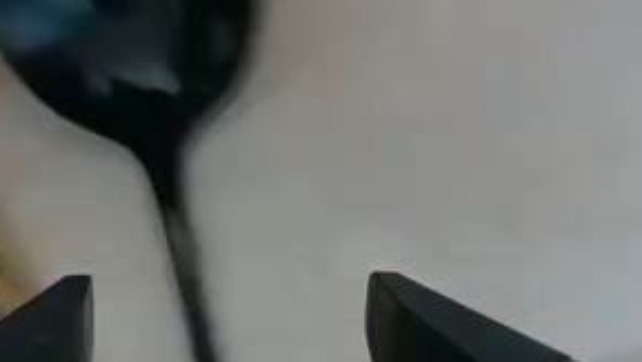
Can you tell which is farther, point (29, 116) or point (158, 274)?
point (158, 274)

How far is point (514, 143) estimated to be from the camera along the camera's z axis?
0.134 meters

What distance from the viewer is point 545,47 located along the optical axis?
126 mm

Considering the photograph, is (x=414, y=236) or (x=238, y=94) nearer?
(x=238, y=94)

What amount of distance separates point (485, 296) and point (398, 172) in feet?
0.113

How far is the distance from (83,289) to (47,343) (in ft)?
0.068

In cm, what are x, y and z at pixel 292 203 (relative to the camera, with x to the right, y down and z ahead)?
(-0.6, 0.4, 13.1)

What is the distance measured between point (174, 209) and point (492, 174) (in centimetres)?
5.7

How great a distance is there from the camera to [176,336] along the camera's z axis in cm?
14.0

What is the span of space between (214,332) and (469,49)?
70 mm

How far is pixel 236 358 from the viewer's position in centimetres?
14.6

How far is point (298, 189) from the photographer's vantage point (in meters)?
0.130

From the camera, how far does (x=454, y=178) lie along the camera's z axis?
0.443ft

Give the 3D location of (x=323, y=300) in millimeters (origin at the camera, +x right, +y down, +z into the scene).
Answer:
(0, 23, 143)

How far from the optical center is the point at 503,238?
14.3 centimetres

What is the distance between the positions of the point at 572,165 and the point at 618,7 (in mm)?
28

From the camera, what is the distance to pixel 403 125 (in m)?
0.128

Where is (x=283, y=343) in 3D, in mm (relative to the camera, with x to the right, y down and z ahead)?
(-8, 33, 146)

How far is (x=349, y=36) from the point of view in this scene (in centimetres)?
11.8

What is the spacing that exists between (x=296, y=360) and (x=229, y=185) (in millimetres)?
43
